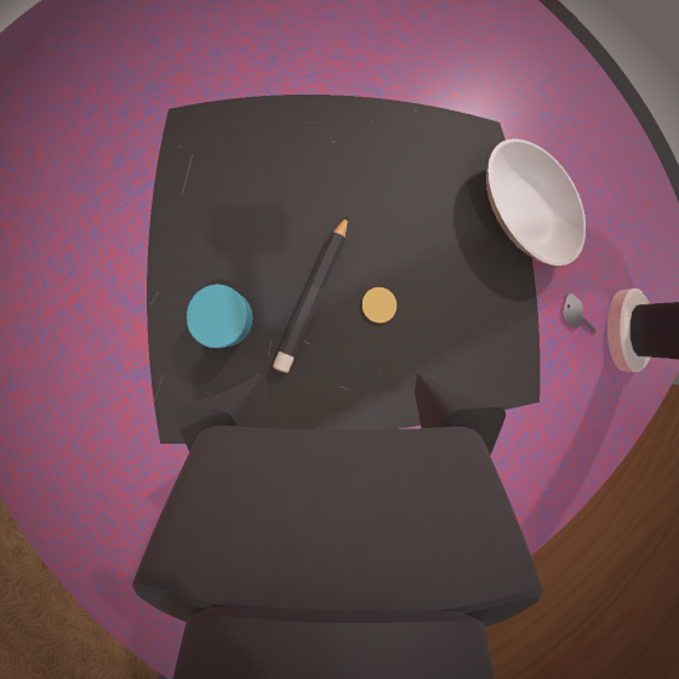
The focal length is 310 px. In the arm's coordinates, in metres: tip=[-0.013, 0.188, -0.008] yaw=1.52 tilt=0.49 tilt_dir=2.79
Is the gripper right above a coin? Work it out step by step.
Coin: pixel (378, 304)
Spot straight below the gripper: (329, 373)
Offset right in the picture ≈ 0.032 m
Offset up in the picture ≈ 0.044 m
Picture right, in the arm's axes = (cos(yaw), sin(yaw)) = (cos(1.52), sin(1.52)) = (0.051, 0.999)
Picture up, in the arm's axes = (-sin(yaw), cos(yaw)) = (-0.999, 0.051)
Move = offset right × picture right + offset up × picture up = 0.032 × (0.051, 0.999) + 0.044 × (-0.999, 0.051) = (-0.042, 0.034) m
Goal = tip + move = (-0.013, 0.188) + (-0.042, 0.034) = (-0.055, 0.222) m
Length of the move = √((-0.042)² + 0.034²) = 0.054 m
Lined up (within 0.02 m)? 0.054 ≥ 0.02, so no
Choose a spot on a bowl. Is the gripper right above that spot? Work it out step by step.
Bowl: pixel (536, 201)
Spot straight below the gripper: (329, 373)
Offset right in the picture ≈ 0.181 m
Offset up in the picture ≈ 0.141 m
Picture right, in the arm's axes = (cos(yaw), sin(yaw)) = (cos(1.52), sin(1.52)) = (0.051, 0.999)
Picture up, in the arm's axes = (-sin(yaw), cos(yaw)) = (-0.999, 0.051)
Move = offset right × picture right + offset up × picture up = 0.181 × (0.051, 0.999) + 0.141 × (-0.999, 0.051) = (-0.132, 0.188) m
Goal = tip + move = (-0.013, 0.188) + (-0.132, 0.188) = (-0.145, 0.376) m
Length of the move = √((-0.132)² + 0.188²) = 0.230 m
Lined up (within 0.02 m)? 0.230 ≥ 0.02, so no
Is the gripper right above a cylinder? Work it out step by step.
Cylinder: pixel (218, 317)
Spot straight below the gripper: (329, 373)
Offset right in the picture ≈ -0.065 m
Offset up in the picture ≈ 0.035 m
Picture right, in the arm's axes = (cos(yaw), sin(yaw)) = (cos(1.52), sin(1.52)) = (0.051, 0.999)
Picture up, in the arm's axes = (-sin(yaw), cos(yaw)) = (-0.999, 0.051)
Move = offset right × picture right + offset up × picture up = -0.065 × (0.051, 0.999) + 0.035 × (-0.999, 0.051) = (-0.038, -0.063) m
Goal = tip + move = (-0.013, 0.188) + (-0.038, -0.063) = (-0.051, 0.125) m
Length of the move = √((-0.038)² + (-0.063)²) = 0.074 m
Lined up (within 0.02 m)? 0.074 ≥ 0.02, so no
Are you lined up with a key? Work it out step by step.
Key: pixel (574, 313)
Spot straight below the gripper: (329, 373)
Offset right in the picture ≈ 0.218 m
Offset up in the picture ≈ 0.044 m
Picture right, in the arm's axes = (cos(yaw), sin(yaw)) = (cos(1.52), sin(1.52)) = (0.051, 0.999)
Picture up, in the arm's axes = (-sin(yaw), cos(yaw)) = (-0.999, 0.051)
Move = offset right × picture right + offset up × picture up = 0.218 × (0.051, 0.999) + 0.044 × (-0.999, 0.051) = (-0.033, 0.220) m
Goal = tip + move = (-0.013, 0.188) + (-0.033, 0.220) = (-0.046, 0.408) m
Length of the move = √((-0.033)² + 0.220²) = 0.222 m
Lined up (within 0.02 m)? 0.222 ≥ 0.02, so no
